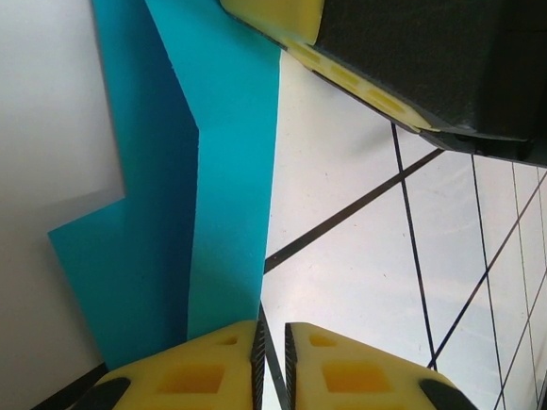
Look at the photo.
1. What's the distance from my viewpoint to the surface at 290,145?
(1) 24.1 cm
(2) 11.8 cm
2
2. Can you measure the surface at 223,13 to the surface at 167,160?
(1) 9.1 cm
(2) 19.9 cm
(3) 4.1 cm
3
3. ok so the surface at 190,263 and the surface at 340,323, which one is further away from the camera in this shot
(1) the surface at 340,323
(2) the surface at 190,263
1
4. Depth of the surface at 500,37 from the viewer?
(1) 6.8 cm
(2) 3.4 cm
1
5. So how far away from us is the surface at 466,83 in this picture?
(1) 24.6 cm
(2) 3.7 cm
(3) 13.0 cm
(4) 6.9 cm
4
6. Report the depth value at the surface at 223,13.
(1) 44.9 cm
(2) 20.6 cm
(3) 9.4 cm
3
7. How far into the scene is the surface at 167,160, counting from the camera?
(1) 0.9 cm
(2) 4.0 cm
(3) 1.9 cm
(4) 8.5 cm
4
